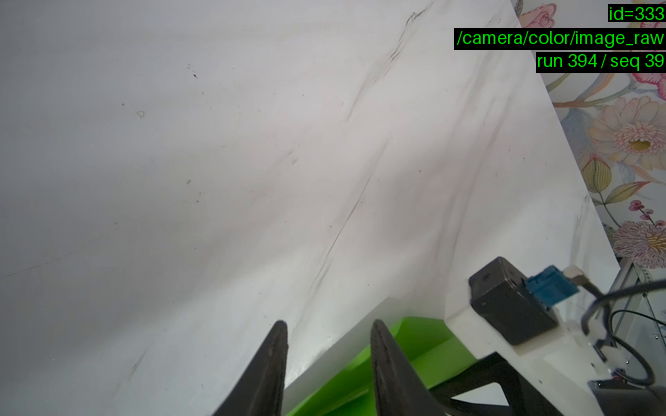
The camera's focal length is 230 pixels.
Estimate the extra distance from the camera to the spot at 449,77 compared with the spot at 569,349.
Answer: Depth difference is 7.5 in.
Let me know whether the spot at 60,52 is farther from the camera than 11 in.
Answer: No.
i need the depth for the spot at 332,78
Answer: Roughly 9.0 in.
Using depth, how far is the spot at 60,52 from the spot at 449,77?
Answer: Best guess: 14.6 in.
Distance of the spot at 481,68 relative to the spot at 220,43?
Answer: Looks like 14.1 in.
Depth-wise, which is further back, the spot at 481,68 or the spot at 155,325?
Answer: The spot at 481,68.
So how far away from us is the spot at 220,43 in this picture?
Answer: Roughly 7.4 in.
